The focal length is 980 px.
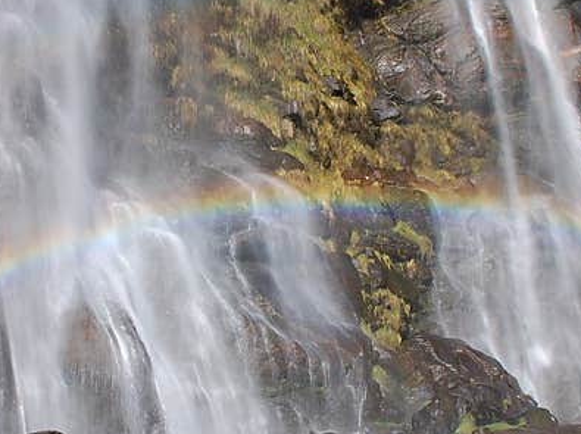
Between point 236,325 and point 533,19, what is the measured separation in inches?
660

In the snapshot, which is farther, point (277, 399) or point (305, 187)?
point (305, 187)

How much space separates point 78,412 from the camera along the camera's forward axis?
15.2m

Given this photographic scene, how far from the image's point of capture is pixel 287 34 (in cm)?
2680

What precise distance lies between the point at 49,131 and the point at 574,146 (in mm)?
16119

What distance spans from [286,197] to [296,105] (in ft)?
13.2

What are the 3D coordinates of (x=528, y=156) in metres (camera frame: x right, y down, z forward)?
(6.49, -1.61, 28.17)

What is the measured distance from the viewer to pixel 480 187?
88.2 feet

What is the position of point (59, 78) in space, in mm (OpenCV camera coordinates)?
(-4641, -2777, 19745)

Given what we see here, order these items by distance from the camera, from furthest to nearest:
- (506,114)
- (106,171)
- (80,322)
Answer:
(506,114)
(106,171)
(80,322)

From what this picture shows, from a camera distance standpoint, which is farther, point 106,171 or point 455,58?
point 455,58

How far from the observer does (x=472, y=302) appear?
24.4 metres

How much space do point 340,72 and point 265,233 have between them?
8101 millimetres

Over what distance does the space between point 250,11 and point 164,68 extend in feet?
13.7

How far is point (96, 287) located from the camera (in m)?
17.1

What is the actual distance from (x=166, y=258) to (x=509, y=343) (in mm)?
9751

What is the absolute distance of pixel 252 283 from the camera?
1953cm

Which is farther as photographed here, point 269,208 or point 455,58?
point 455,58

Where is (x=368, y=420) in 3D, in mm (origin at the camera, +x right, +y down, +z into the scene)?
(1441, 3762, 18226)

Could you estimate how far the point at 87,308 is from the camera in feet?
54.0

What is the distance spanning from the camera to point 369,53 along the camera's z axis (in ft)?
96.6

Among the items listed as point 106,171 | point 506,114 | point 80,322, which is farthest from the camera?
point 506,114

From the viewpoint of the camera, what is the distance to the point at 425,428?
1733 cm
